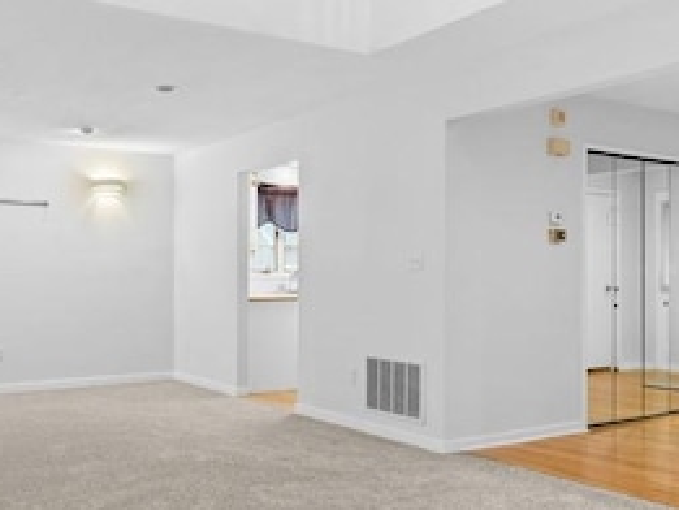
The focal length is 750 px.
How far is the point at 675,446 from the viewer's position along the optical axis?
17.5 ft

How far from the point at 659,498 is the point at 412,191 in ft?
7.43

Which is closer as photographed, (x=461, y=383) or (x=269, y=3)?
(x=269, y=3)

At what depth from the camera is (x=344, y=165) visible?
226 inches

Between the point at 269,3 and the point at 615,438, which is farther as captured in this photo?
the point at 615,438

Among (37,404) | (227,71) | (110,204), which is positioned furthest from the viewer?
(110,204)

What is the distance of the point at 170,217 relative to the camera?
7678 millimetres

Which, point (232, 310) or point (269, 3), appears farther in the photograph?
point (232, 310)

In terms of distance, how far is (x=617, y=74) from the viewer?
161 inches

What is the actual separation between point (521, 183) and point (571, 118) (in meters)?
0.70

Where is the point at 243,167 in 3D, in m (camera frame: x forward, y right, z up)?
(6.81, -0.92, 0.79)

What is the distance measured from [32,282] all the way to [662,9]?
5374 millimetres

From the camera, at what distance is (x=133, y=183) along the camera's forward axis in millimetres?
7417

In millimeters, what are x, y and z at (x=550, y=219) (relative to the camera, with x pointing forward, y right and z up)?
(5527, 1368, 229)

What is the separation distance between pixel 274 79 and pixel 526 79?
158 centimetres

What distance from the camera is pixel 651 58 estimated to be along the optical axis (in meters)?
3.95

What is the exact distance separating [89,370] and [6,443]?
2569mm

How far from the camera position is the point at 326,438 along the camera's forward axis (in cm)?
509

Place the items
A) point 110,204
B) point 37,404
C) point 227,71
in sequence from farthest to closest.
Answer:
point 110,204
point 37,404
point 227,71

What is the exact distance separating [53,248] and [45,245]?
82mm

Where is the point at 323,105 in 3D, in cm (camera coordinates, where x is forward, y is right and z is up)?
(590, -17, 115)

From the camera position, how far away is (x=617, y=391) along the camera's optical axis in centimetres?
640

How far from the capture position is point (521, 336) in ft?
17.4
